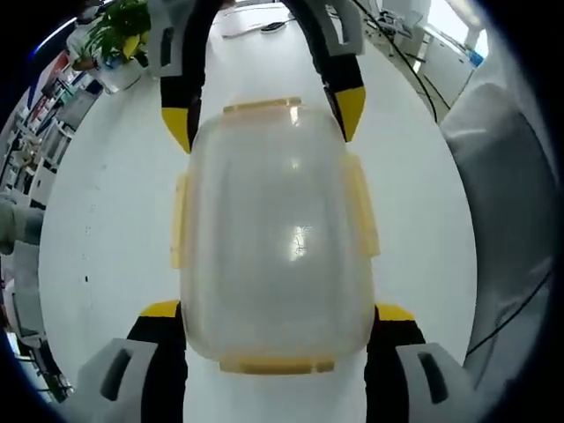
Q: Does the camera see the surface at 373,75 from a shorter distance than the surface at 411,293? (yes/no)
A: no
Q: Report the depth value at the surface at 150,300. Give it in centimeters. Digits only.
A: 16.1
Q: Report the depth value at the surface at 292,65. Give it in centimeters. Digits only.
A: 25.7
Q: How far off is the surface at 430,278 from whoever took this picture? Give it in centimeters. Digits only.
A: 14.2
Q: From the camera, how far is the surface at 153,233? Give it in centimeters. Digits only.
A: 18.4
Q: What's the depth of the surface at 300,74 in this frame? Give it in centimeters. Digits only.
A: 24.4
